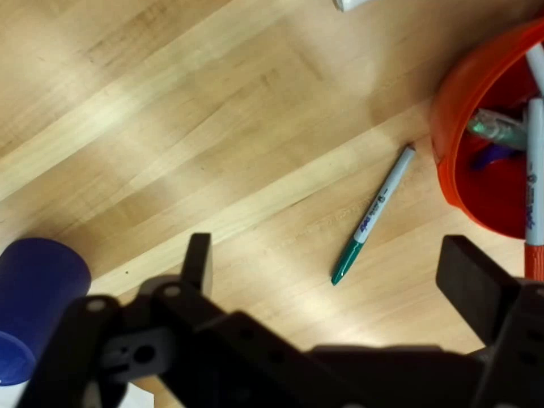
Pixel 283,28 lies at a distance from the counter at 170,142 of about 11.7 cm.
Seen from the camera, the counter at 170,142 lies at a depth of 31.7 cm.
Of the two, pixel 283,28 and pixel 265,209, the one nearest the camera is pixel 283,28.
The range from the camera to pixel 382,262 is 37.9 cm.
In the real scene, pixel 265,209 and pixel 382,262 are separated by 11.9 cm, point to point.
